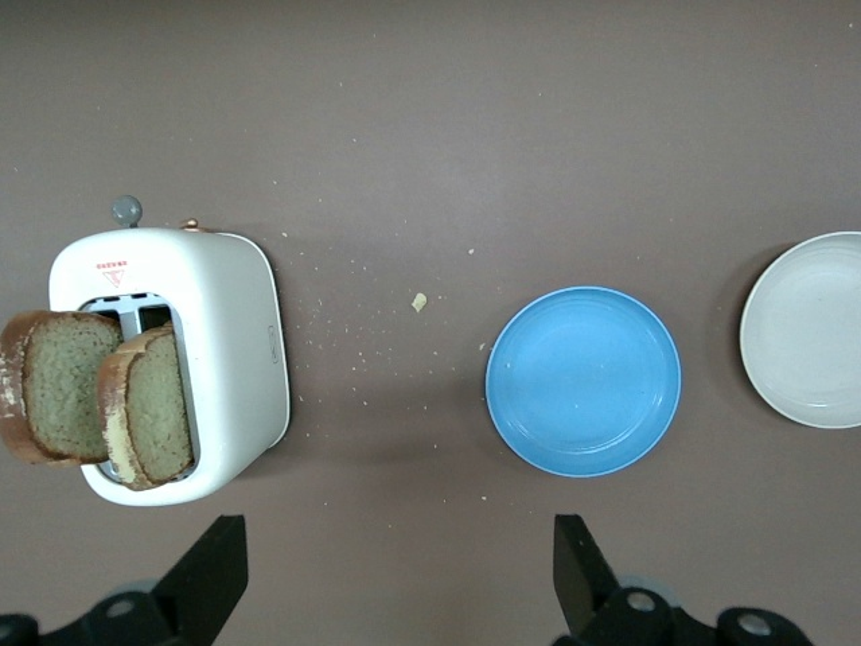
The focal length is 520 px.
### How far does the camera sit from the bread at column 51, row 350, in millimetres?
343 millimetres

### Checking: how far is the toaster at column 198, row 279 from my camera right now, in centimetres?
40.2 centimetres

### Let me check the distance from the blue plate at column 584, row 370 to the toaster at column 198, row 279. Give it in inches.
15.0 inches

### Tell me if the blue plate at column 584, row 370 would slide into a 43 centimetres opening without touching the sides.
yes

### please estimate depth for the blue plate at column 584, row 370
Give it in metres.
0.549 metres

